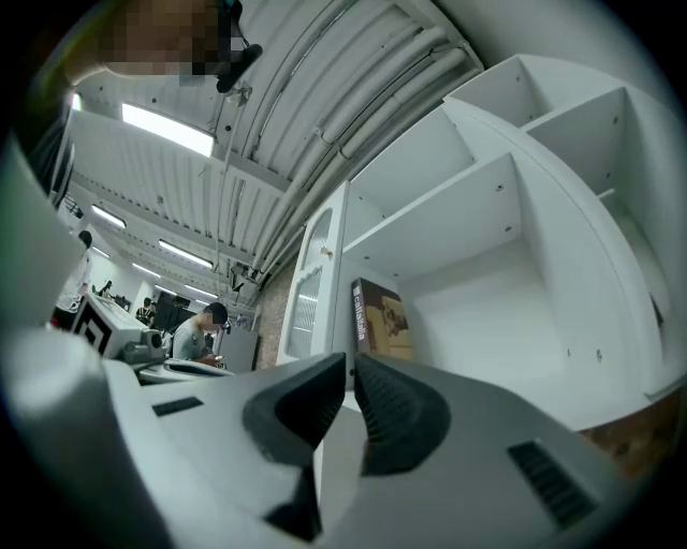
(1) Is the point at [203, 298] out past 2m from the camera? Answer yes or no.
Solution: yes
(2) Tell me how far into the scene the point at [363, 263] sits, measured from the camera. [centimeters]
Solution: 42.6
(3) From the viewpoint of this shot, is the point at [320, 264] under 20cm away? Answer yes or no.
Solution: no
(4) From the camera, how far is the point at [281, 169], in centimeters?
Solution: 141.3
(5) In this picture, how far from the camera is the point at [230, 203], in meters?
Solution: 1.739
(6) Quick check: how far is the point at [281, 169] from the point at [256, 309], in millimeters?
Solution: 2481
